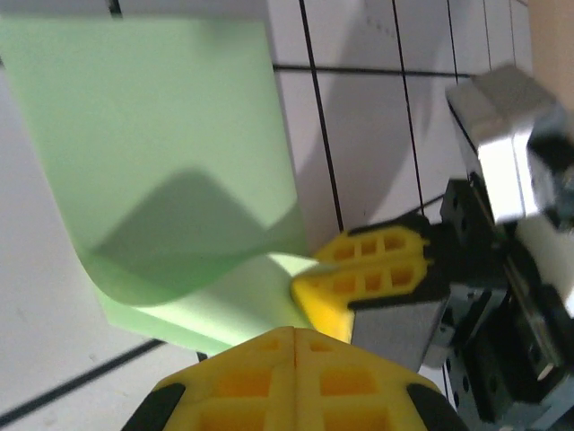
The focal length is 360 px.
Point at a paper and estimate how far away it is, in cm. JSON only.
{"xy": [161, 136], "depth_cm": 13.3}
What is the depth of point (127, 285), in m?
0.124
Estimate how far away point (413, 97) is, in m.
0.266
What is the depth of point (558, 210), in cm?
9.9
